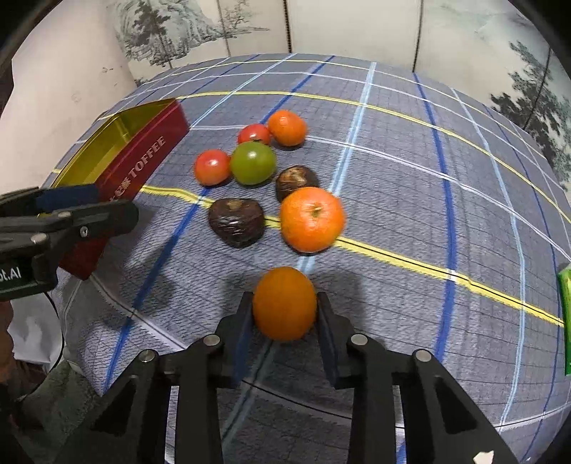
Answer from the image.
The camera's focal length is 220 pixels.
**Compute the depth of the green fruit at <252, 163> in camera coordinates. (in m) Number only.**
0.157

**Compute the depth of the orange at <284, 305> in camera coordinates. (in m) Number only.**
0.097

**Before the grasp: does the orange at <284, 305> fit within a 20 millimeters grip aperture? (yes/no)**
no

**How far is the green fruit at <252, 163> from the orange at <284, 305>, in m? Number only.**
0.109

